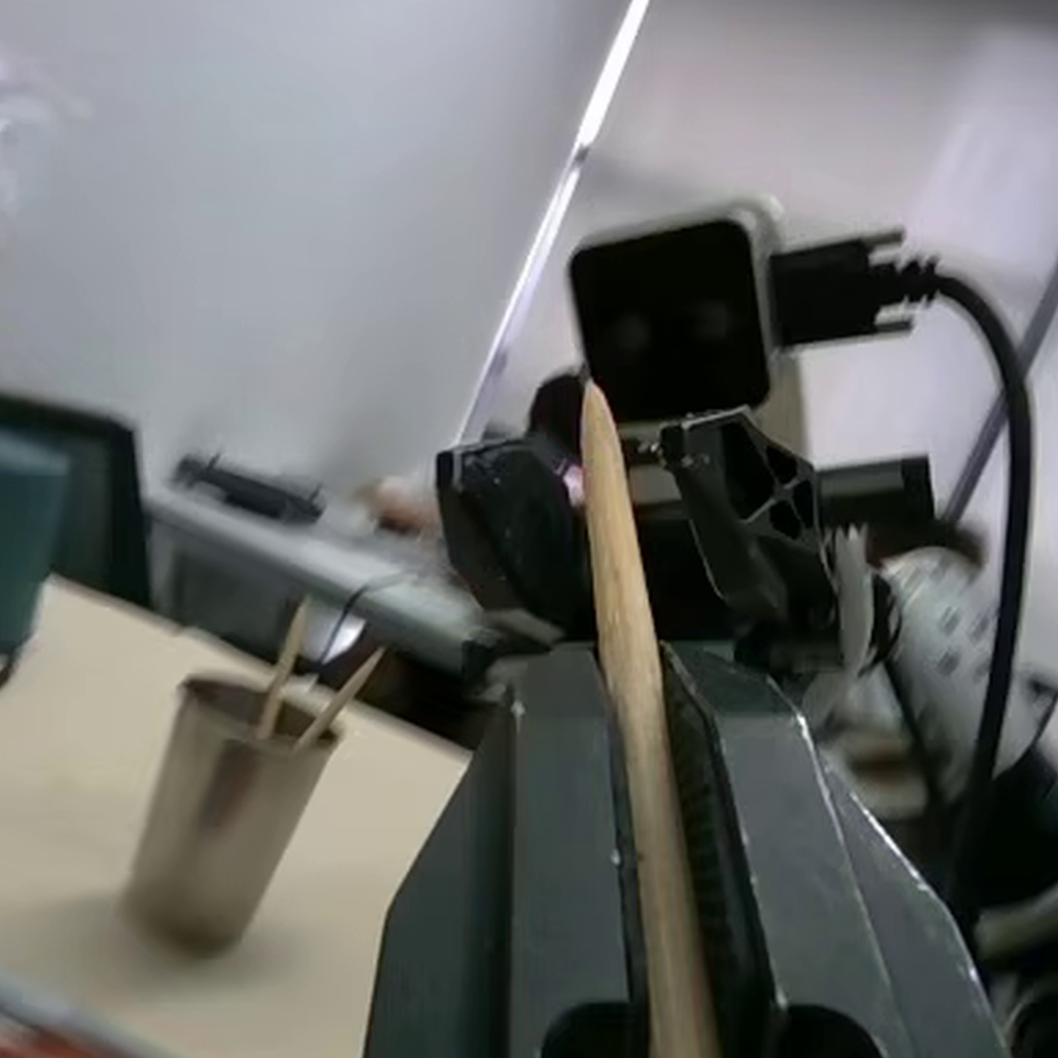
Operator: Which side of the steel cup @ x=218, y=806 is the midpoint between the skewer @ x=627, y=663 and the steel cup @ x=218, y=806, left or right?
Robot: Right.
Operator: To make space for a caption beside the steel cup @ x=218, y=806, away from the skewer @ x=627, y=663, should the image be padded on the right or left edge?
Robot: Left.
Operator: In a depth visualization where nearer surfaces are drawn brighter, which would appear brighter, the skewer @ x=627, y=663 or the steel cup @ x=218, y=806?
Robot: The skewer.
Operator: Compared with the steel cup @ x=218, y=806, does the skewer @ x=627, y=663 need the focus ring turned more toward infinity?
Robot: No.
